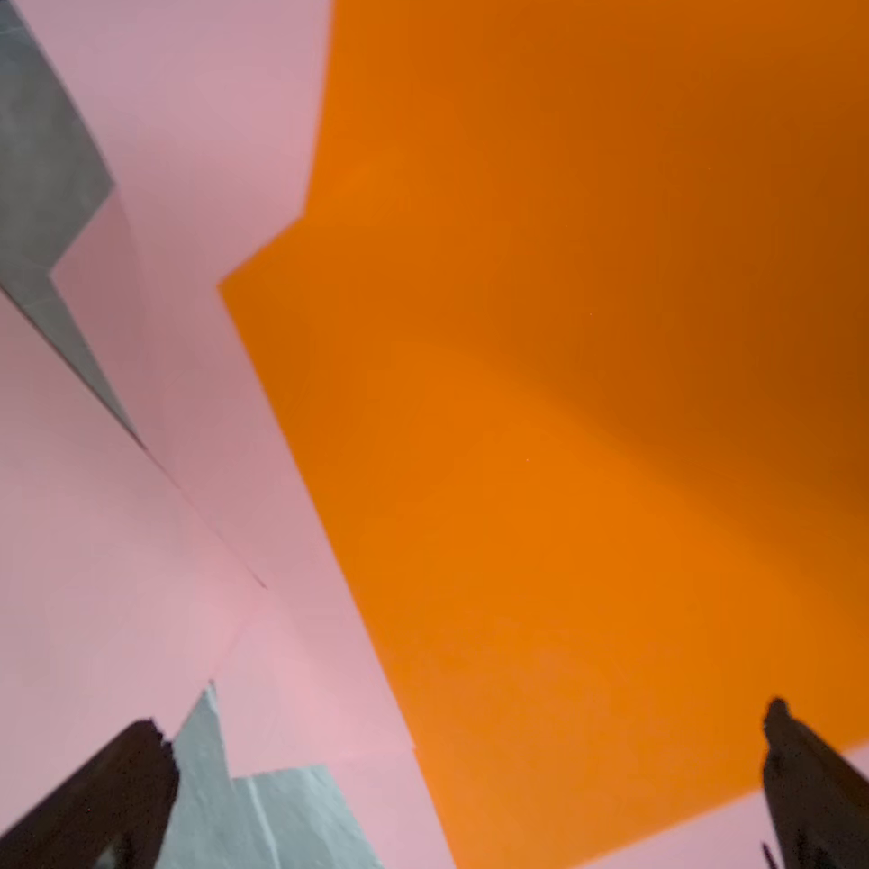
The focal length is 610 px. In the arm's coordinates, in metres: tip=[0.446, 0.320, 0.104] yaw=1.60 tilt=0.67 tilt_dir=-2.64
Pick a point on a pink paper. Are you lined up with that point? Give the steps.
Pink paper: at (29, 602)
Where the gripper would land if lowered straight down: (571, 629)
Offset right in the picture ~ -0.228 m
Offset up in the picture ~ -0.007 m (measured parallel to the ground, though from here the point appears above the landing spot)
Picture right, in the arm's axes = (cos(yaw), sin(yaw)) = (cos(1.60), sin(1.60)) = (-0.029, 1.000)
Picture up, in the arm's axes = (-sin(yaw), cos(yaw)) = (-1.000, -0.029)
Move = offset right * picture right + offset up * picture up = -0.228 * (-0.029, 1.000) + (-0.007) * (-1.000, -0.029) = (0.014, -0.228) m
Goal = tip + move = (0.446, 0.320) + (0.014, -0.228) = (0.460, 0.092) m
Length of the move = sqrt(0.014**2 + (-0.228)**2) = 0.228 m
Lined up (within 0.02 m)? 0.228 >= 0.02, so no
